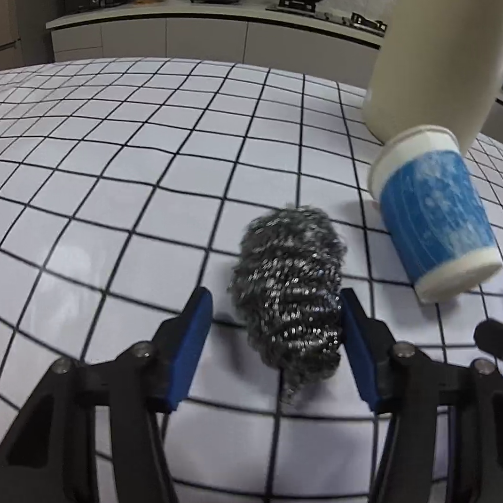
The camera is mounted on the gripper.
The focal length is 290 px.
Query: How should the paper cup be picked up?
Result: Grip it gently around its sides so that it doesn't get crushed.
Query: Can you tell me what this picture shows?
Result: A gripper with two blue-padded fingers is positioned around a shiny silver scourer on a white surface with a black grid, with a blue and white paper cup and a cream-coloured object nearby.
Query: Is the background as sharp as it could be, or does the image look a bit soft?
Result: The image looks a bit soft, and the background lacks fine detail.
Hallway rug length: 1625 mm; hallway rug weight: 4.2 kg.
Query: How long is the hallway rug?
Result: 1625 mm
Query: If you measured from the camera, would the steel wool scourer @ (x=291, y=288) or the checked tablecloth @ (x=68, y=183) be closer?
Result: The steel wool scourer
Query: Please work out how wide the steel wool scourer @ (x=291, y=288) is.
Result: 4.2 cm
